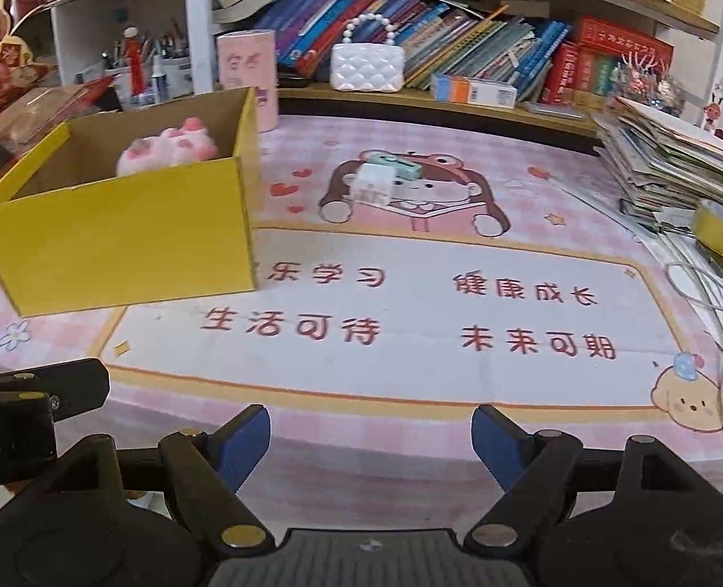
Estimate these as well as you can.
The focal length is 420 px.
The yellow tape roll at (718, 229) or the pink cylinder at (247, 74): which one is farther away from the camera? the pink cylinder
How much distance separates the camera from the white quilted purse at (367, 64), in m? 0.660 meters
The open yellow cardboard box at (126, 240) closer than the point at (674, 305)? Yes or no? yes
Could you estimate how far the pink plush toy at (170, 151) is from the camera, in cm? 36.3 centimeters
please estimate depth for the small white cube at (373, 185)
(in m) 0.452 meters
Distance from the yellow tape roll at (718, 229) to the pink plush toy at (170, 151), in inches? 25.4 inches
